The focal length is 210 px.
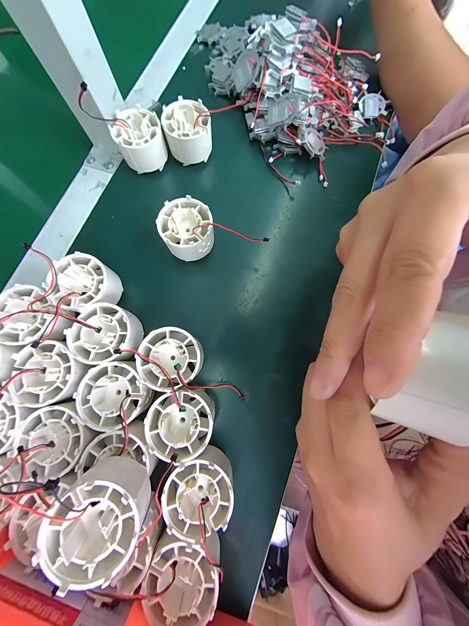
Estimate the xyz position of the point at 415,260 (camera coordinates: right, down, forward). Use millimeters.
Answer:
(59, -17, 67)

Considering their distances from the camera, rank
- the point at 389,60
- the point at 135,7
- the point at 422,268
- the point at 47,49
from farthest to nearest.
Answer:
the point at 135,7, the point at 389,60, the point at 47,49, the point at 422,268

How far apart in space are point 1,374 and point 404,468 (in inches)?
11.21

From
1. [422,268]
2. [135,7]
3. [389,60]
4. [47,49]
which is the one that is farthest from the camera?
[135,7]

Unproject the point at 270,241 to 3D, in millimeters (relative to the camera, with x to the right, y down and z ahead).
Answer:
(41, -80, 233)

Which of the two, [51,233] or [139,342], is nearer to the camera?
[139,342]

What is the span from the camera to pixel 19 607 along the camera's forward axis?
120mm

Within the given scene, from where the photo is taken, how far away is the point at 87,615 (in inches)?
5.25

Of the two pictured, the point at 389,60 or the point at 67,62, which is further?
the point at 389,60

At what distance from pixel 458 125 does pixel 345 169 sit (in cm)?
12.2

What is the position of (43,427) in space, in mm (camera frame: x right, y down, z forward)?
(-147, 88, 160)

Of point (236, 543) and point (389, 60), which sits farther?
point (389, 60)

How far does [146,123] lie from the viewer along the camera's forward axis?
0.727 ft

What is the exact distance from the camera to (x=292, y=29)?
8.61 inches

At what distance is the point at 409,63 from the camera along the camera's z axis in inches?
9.77

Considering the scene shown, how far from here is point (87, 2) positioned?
110.4cm

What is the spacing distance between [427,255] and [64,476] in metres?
0.250

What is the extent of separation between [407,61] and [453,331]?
0.375 meters

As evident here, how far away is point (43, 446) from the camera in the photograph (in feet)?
0.536

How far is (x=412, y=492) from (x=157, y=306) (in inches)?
8.79

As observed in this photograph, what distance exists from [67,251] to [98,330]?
108 millimetres

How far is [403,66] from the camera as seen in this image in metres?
0.252

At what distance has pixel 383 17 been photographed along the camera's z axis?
0.825 ft
